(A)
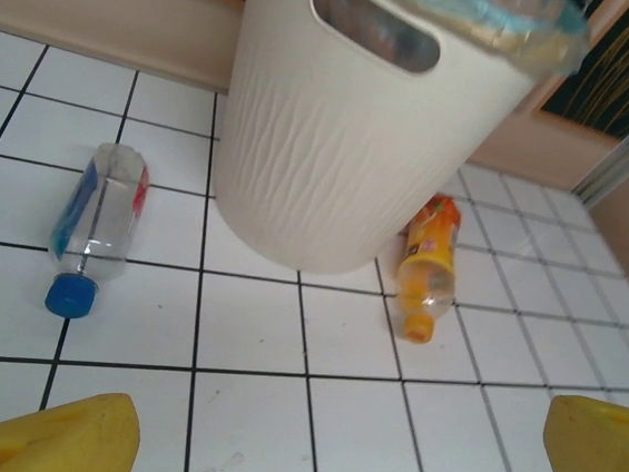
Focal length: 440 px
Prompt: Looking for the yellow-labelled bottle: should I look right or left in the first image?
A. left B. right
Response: B

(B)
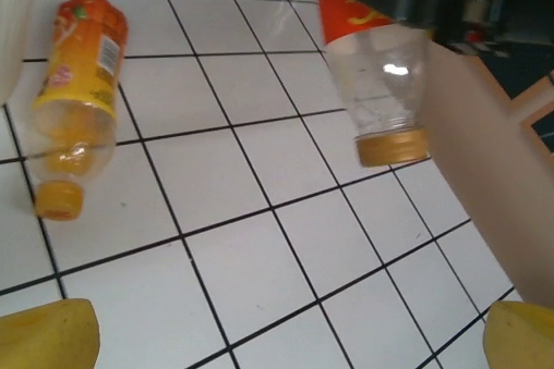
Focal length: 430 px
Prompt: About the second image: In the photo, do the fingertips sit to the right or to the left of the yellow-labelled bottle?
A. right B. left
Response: A

